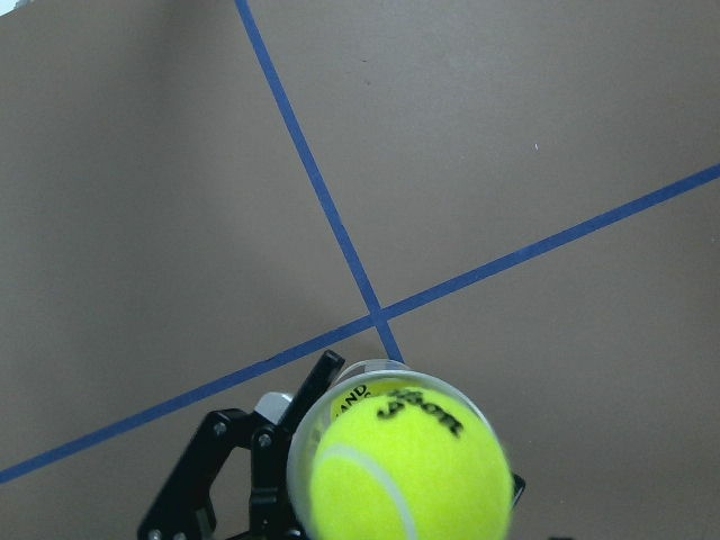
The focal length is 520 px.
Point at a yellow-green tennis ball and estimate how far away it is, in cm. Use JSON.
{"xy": [408, 466], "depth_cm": 16.4}
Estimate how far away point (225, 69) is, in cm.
45.8
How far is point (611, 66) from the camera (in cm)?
42.4
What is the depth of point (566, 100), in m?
0.42
